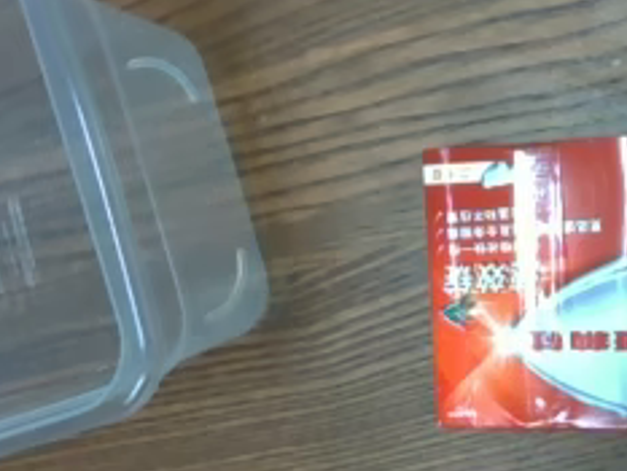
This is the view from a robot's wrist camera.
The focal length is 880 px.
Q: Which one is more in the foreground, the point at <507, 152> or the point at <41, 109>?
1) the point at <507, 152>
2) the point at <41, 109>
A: 1) the point at <507, 152>
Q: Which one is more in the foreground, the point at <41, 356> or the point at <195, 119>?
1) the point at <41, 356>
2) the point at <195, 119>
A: 2) the point at <195, 119>
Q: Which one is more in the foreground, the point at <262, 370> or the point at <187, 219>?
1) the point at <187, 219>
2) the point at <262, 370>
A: 1) the point at <187, 219>
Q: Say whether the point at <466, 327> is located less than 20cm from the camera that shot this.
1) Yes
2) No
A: 2) No
